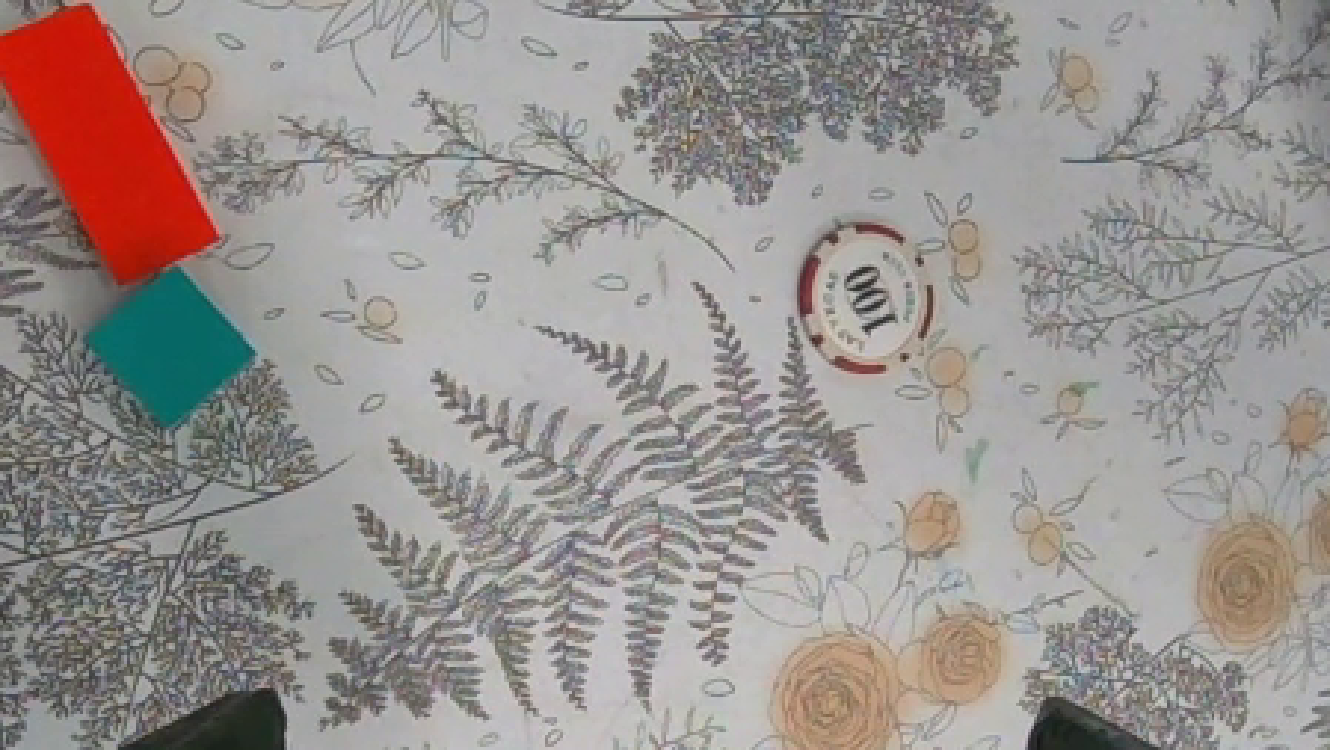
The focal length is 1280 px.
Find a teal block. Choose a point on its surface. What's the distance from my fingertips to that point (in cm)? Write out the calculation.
Where the fingertips would meet: pixel (644, 720), depth ≈ 14.9 cm
Teal block: pixel (173, 351), depth ≈ 26.8 cm
Forward = object depth - fingertip depth = 26.8 - 14.9 = 11.9 cm
Right of the fingertips ≈ -10.1 cm
Down from the fingertips ≈ -6.3 cm
Total distance = √(forward² + right² + down²) = √(11.9² + (-10.1)² + (-6.3)²) = 16.8 cm
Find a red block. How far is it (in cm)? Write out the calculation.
Position in the image: (111, 161)
Edge pixels: (33, 21), (171, 263)
Apparent size = √((171 - 33)² + (263 - 21)²) = 279 px
True size ≈ 5.5 cm
Distance = focal length · true size / apparent size = 1280 · 5.5 / 279 = 25.2 cm
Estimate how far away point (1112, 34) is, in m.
0.37
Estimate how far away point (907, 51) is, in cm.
34.6
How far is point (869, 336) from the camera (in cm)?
34.7
